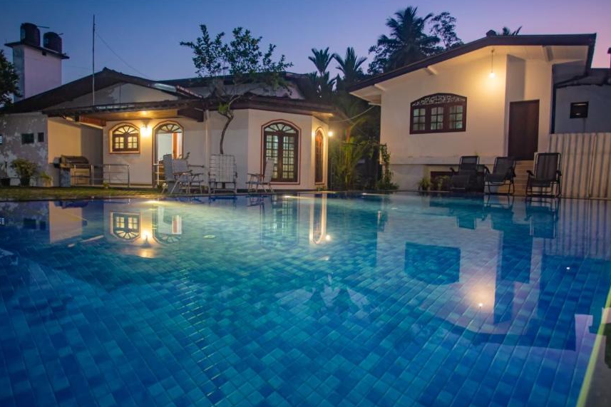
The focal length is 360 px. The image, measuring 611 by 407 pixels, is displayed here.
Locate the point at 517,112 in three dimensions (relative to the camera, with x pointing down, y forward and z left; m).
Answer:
(-3.16, 12.58, -7.34)

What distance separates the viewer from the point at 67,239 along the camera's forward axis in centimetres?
386

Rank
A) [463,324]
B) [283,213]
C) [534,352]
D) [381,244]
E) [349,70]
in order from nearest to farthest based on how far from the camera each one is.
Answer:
[534,352] → [463,324] → [381,244] → [283,213] → [349,70]

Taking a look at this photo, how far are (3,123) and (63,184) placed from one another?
4279 millimetres

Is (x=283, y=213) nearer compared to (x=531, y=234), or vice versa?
(x=531, y=234)

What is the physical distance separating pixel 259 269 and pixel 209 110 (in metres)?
12.4

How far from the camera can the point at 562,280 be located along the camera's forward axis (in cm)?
257

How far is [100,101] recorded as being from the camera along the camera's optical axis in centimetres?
1575

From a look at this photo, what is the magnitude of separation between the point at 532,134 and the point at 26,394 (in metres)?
14.5

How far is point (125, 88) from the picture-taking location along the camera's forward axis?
15.4 metres

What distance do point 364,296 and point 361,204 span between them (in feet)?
21.4

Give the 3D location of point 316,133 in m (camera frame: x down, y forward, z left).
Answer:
(-2.99, 15.56, -0.49)

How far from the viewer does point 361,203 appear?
29.1 ft

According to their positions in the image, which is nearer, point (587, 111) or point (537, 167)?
point (537, 167)

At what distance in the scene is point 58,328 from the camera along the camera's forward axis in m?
1.75

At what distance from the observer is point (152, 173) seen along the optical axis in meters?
14.9

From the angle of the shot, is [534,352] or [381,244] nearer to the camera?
[534,352]

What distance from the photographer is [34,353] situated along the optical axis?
1519 millimetres

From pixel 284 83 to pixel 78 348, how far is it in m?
13.8

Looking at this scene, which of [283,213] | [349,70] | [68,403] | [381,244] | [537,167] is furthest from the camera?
[349,70]

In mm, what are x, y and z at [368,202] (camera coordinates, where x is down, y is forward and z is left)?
(-22, 9080, -1563)

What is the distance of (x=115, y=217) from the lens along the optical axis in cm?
570

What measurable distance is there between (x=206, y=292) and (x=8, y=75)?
18.6 meters
